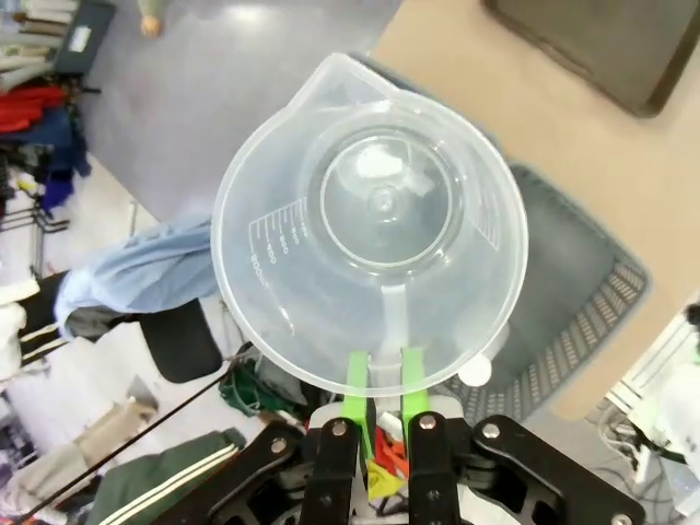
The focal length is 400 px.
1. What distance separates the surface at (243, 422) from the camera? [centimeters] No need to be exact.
207 centimeters
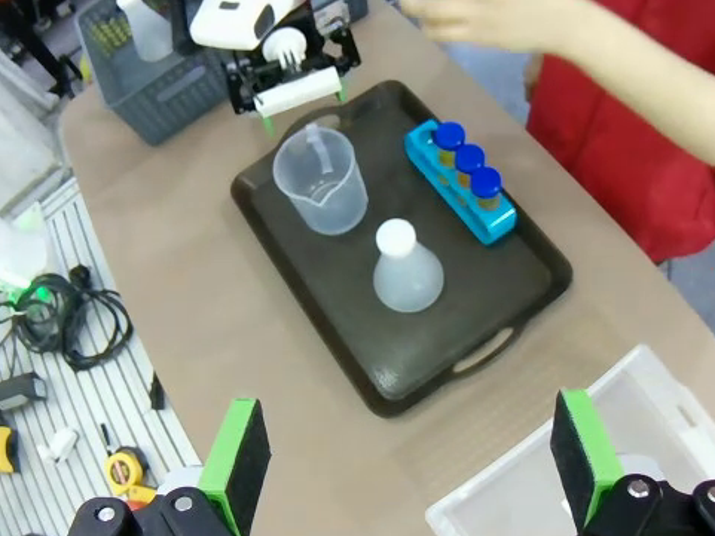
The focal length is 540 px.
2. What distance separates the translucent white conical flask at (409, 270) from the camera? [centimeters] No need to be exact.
56 centimeters
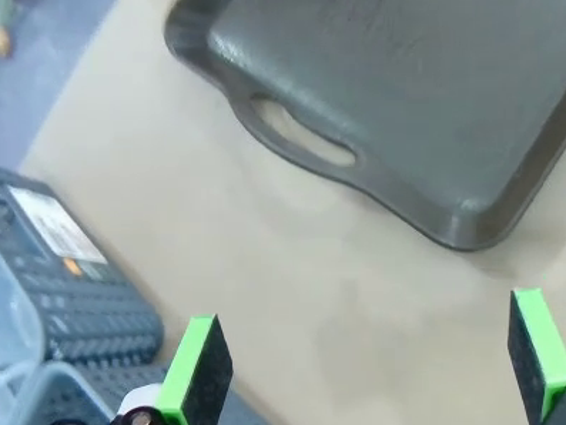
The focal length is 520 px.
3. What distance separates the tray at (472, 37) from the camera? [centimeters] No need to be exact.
30 centimeters
